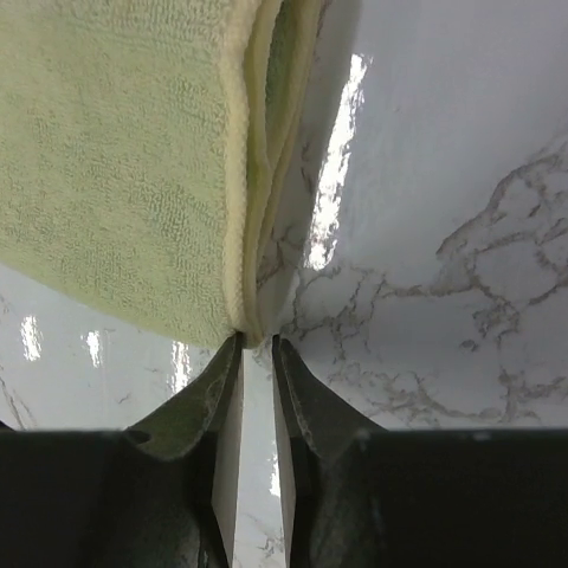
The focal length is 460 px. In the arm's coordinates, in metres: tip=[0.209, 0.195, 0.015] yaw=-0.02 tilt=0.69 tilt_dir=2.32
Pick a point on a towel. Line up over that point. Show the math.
Towel: pixel (101, 142)
Going straight down, the gripper lands at: (258, 348)
Offset right in the picture ≈ -0.055 m
Offset up in the picture ≈ 0.062 m
Picture right, in the arm's axes = (cos(yaw), sin(yaw)) = (cos(-0.02), sin(-0.02)) = (1.000, -0.020)
Picture up, in the arm's axes = (-sin(yaw), cos(yaw)) = (0.020, 1.000)
Move = offset right · picture right + offset up · picture up = -0.055 · (1.000, -0.020) + 0.062 · (0.020, 1.000) = (-0.054, 0.063) m
New position = tip + move = (0.209, 0.195) + (-0.054, 0.063) = (0.155, 0.258) m
Distance to move = √((-0.054)² + 0.063²) = 0.083 m
Lined up to begin with (within 0.02 m)? 0.083 ≥ 0.02, so no
